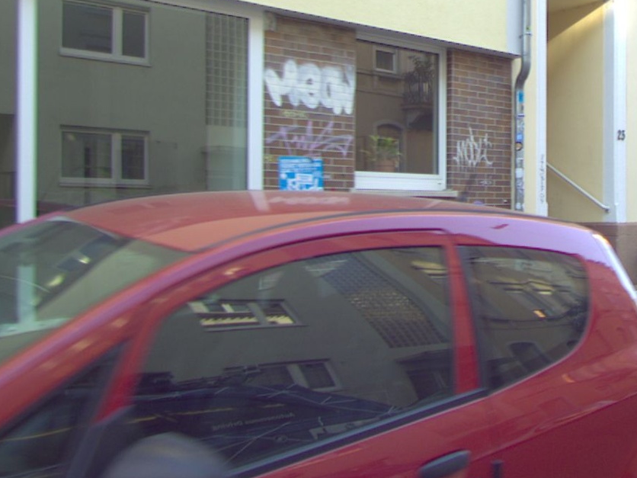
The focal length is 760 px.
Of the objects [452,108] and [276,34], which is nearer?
[276,34]

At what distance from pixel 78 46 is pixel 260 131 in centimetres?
408

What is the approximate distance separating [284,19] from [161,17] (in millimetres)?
2048

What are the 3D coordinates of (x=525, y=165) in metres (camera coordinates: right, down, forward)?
(2.12, -0.72, 7.54)

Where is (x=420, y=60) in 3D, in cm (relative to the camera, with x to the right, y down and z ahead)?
(121, -202, 872)

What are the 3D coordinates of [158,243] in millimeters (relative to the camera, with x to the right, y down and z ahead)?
(-376, 9, 1867)

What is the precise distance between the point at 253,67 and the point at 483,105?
2563 millimetres

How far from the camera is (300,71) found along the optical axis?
6218 mm

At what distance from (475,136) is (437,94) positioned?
55 centimetres

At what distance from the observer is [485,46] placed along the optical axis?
727 centimetres

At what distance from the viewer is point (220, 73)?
6702mm

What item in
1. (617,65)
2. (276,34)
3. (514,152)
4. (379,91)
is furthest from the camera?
(379,91)

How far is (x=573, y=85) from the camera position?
9215 millimetres

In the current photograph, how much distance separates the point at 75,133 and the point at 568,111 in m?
6.64

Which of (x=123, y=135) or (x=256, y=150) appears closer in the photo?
(x=256, y=150)

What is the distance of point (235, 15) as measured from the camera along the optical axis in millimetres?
6200

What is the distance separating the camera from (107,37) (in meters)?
8.63

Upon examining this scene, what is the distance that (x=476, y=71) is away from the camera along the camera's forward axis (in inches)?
288

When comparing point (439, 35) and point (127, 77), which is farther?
point (127, 77)

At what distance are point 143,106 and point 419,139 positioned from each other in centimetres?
359

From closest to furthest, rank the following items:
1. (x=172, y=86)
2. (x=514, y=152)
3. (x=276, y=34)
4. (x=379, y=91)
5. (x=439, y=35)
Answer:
(x=276, y=34)
(x=439, y=35)
(x=514, y=152)
(x=379, y=91)
(x=172, y=86)

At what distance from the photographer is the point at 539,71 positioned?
7842 mm

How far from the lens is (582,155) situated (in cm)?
914
